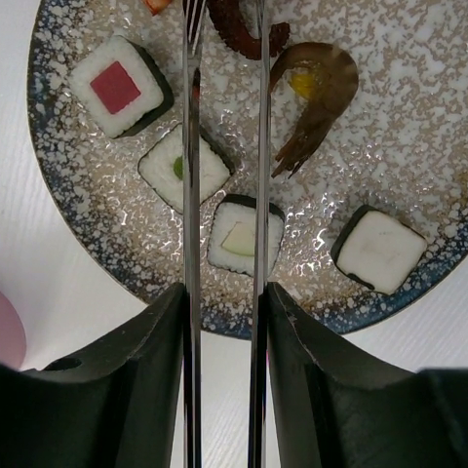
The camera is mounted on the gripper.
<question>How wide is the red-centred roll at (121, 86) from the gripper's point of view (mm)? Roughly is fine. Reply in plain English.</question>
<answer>43 mm wide.</answer>
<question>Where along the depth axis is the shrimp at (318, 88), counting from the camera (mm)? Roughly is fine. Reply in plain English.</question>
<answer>About 207 mm.</answer>
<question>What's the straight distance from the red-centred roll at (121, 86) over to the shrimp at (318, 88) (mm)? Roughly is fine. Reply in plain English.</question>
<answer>Roughly 105 mm.</answer>
